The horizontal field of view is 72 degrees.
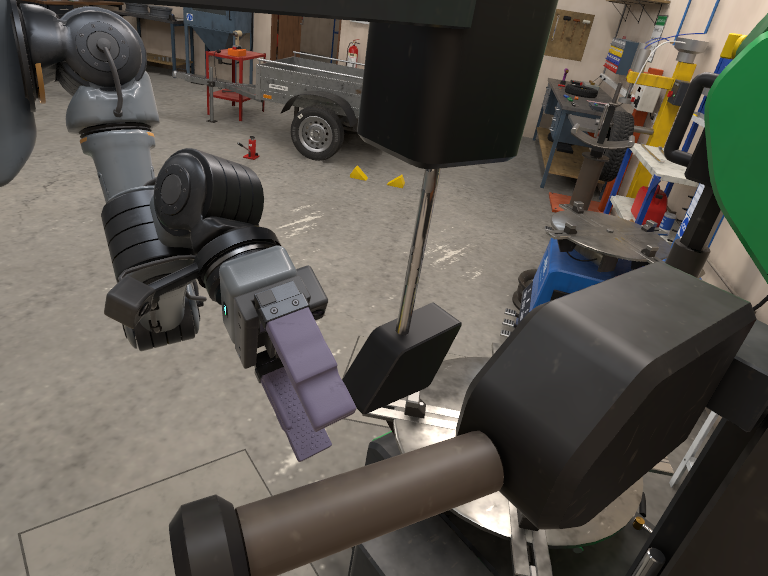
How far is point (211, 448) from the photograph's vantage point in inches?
82.17

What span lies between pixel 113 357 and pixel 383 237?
2168 mm

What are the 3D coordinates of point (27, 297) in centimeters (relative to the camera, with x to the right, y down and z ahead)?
(-187.2, 5.0, 277.4)

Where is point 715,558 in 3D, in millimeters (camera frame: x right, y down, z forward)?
(327, 267, 521)

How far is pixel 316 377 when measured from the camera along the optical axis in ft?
1.077

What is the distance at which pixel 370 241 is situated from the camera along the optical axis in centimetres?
398.2

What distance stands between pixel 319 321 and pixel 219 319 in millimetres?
538

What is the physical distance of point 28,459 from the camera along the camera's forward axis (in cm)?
192.7

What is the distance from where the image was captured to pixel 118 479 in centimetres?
190.8

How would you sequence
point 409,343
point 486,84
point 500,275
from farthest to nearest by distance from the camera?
point 500,275, point 409,343, point 486,84

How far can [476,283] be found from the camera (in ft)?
11.913

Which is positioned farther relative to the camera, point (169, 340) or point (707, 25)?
point (707, 25)

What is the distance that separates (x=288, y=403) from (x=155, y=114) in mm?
491

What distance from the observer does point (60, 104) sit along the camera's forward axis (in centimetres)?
601.7

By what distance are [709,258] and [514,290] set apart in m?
1.156

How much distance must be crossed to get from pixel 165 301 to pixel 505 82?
15.91 inches

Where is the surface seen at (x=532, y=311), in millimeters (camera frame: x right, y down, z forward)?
(112, 18, 397)

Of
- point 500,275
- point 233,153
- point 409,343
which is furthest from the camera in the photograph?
point 233,153

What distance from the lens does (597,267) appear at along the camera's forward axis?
2.646m

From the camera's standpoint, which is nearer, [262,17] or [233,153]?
[233,153]

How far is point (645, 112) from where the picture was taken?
4.805 m

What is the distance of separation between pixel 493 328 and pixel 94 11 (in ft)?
9.071

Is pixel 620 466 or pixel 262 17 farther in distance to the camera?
pixel 262 17
